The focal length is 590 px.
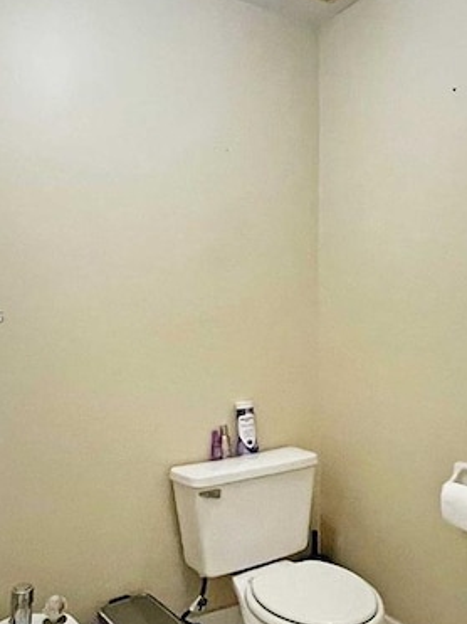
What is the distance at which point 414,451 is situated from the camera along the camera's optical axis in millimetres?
1820

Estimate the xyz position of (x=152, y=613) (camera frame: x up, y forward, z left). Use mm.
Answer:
(-892, 1786, 224)

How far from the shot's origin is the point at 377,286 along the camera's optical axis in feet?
6.46

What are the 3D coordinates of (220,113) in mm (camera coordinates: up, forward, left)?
(685, 2073, 26)

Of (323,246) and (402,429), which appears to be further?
(323,246)

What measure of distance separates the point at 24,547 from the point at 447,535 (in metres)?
1.25

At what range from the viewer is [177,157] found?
201 centimetres

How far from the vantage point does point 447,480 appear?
1700 mm

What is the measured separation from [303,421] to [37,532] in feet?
3.12

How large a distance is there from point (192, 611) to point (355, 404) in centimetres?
87

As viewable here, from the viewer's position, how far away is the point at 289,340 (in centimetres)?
221

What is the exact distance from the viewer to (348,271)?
2.10 meters

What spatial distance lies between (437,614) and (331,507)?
554mm

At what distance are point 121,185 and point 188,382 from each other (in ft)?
2.21

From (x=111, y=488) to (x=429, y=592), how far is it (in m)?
1.05

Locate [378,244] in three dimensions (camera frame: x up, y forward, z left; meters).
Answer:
(0.23, 1.96, -0.51)

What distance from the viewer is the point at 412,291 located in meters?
1.83

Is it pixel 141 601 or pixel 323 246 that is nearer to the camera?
pixel 141 601

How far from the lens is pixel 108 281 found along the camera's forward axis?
75.8 inches

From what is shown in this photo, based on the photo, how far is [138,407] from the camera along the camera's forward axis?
1.96m
